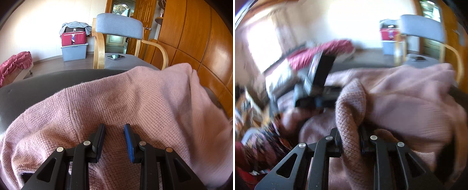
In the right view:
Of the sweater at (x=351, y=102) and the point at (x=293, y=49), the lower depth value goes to the sweater at (x=351, y=102).
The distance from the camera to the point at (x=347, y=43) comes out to 1.69 m.
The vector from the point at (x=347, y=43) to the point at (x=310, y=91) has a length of 1.94 m.
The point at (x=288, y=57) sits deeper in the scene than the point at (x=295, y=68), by 1.03 m.
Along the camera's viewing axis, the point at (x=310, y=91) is 0.13 m out.
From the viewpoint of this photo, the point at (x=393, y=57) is 1.71 m away.
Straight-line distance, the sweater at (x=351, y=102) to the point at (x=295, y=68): 1.24 m.
